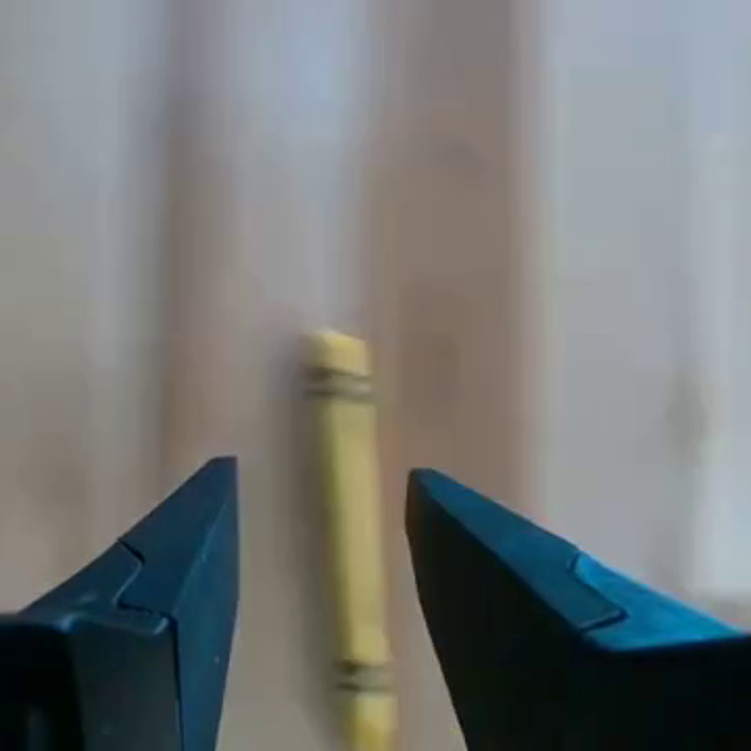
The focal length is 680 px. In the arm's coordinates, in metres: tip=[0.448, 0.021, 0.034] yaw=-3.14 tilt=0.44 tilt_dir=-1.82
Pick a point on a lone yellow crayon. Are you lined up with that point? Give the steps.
Lone yellow crayon: pixel (343, 512)
Spot straight below the gripper: (306, 472)
Error right in the picture ≈ 0.008 m
Error up in the picture ≈ -0.009 m
Picture right, in the arm's axes = (cos(yaw), sin(yaw)) = (cos(-3.14), sin(-3.14)) = (-1.000, -0.002)
Picture up, in the arm's axes = (-sin(yaw), cos(yaw)) = (0.002, -1.000)
Move = error right * picture right + error up * picture up = 0.008 * (-1.000, -0.002) + (-0.009) * (0.002, -1.000) = (-0.008, 0.009) m
Goal = tip + move = (0.448, 0.021) + (-0.008, 0.009) = (0.440, 0.030) m
Distance to move = sqrt((-0.008)^2 + 0.009^2) = 0.012 m
Lined up (within 0.02 m)? 0.012 < 0.02, so yes
